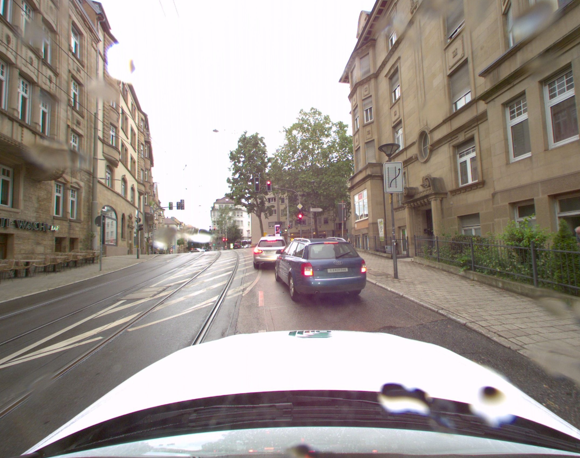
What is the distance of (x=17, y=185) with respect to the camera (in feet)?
43.1

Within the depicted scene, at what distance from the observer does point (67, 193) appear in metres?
16.8

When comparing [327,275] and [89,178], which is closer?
[327,275]

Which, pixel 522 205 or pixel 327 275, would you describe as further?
pixel 522 205

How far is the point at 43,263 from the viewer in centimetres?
1295

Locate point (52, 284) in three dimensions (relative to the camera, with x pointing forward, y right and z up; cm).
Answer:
(1056, -900, -209)

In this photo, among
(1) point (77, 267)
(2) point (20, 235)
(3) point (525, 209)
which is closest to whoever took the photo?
(3) point (525, 209)

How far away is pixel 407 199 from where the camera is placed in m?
14.3

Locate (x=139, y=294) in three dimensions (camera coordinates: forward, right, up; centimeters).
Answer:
(761, -417, -181)

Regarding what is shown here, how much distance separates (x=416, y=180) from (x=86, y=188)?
21469 mm

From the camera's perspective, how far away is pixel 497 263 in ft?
21.5

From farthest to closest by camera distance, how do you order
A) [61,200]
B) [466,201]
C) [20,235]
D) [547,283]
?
[61,200] > [20,235] > [466,201] > [547,283]

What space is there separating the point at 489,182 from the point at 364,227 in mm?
9889

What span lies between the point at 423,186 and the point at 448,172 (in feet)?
6.27

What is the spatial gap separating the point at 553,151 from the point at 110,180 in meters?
28.4

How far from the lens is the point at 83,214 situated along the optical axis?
18.4 metres

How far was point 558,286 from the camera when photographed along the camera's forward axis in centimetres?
484

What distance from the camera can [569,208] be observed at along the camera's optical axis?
6.51m

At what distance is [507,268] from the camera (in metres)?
6.13

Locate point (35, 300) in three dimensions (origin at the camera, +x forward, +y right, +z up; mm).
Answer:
(7891, -7176, -2011)

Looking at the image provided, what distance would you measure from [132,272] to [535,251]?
15645 millimetres

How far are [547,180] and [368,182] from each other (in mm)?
11796

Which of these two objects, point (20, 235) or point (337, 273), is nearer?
point (337, 273)
